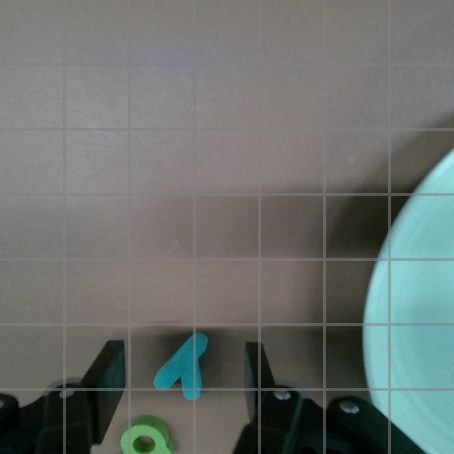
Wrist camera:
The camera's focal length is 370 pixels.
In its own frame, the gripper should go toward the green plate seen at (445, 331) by 0.117 m right and 0.013 m up.
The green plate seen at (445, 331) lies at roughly 0.165 m from the camera.
